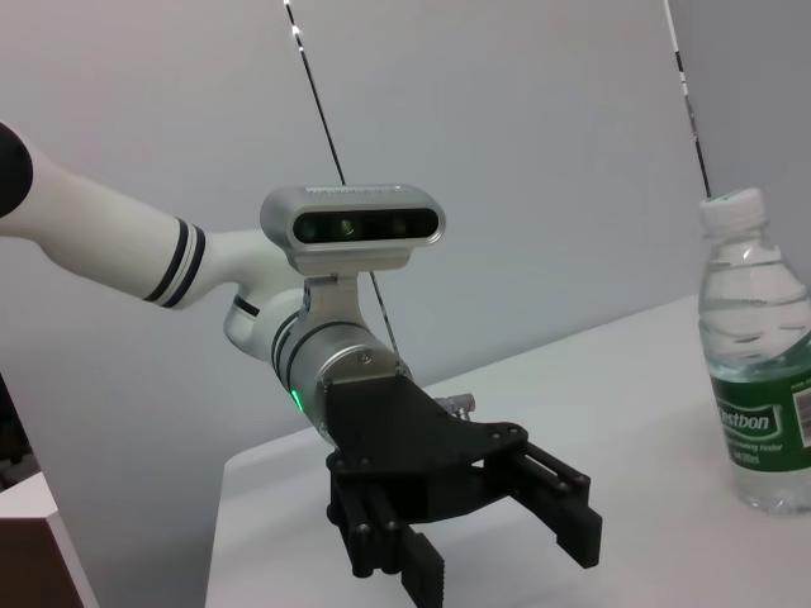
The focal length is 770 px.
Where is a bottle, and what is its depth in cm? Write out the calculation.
Pixel: (760, 367)
Endpoints: (754, 189), (754, 507)
Span in the image = 507 - 189 = 318 px
Real span ≈ 18.0 cm
Distance = focal length × real span / span in the image = 770 × 18.0 / 318 = 43.6 cm
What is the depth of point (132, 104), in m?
0.80
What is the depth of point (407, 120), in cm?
84.4
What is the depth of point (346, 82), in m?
0.83
